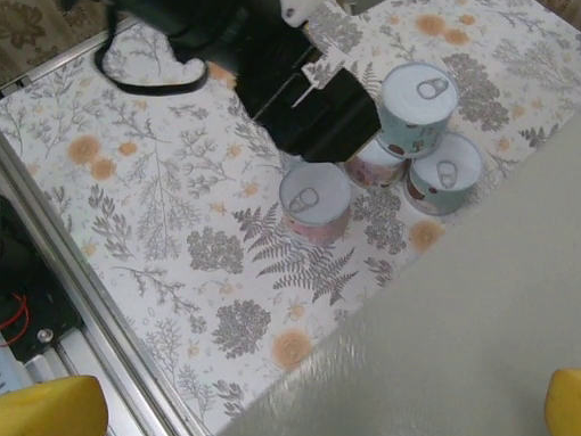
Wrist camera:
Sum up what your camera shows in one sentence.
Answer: A dark robotic-looking arm hangs over a small group of pull-tab tins on a botanical-patterned surface, with a metal rail to the left and yellow tips in the lower corners.
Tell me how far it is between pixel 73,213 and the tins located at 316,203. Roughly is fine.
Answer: 293mm
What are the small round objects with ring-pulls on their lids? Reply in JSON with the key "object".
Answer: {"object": "tin cans"}
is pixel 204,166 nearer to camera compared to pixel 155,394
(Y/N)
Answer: N
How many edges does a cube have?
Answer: A cube has 12 edges.
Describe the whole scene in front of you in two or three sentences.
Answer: A few small tins with pale lids and pink or teal sides sit on a surface covered in a floral and fern pattern, with one tin stacked on top of others. A dark mechanical part, which looks like a robot arm or gripper, reaches in from the top. A metal rail runs down the left side, a plain grey surface fills the lower right, and yellow tips show at the bottom corners.
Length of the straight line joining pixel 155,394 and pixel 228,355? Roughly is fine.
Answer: 80mm
